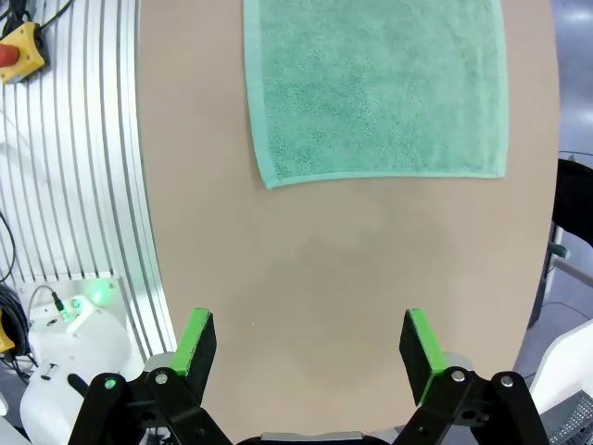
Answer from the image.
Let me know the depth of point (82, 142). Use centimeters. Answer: From where the picture was taken, point (82, 142) is about 44 centimeters away.
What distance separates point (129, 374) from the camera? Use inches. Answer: The depth of point (129, 374) is 21 inches.
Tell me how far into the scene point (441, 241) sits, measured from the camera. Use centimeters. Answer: Seen from the camera, point (441, 241) lies at a depth of 42 centimeters.
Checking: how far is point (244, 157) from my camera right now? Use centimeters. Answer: Relative to the camera, point (244, 157) sits at a depth of 35 centimeters.
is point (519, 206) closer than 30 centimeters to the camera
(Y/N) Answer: N
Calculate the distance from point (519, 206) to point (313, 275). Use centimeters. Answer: The distance of point (519, 206) from point (313, 275) is about 33 centimeters.
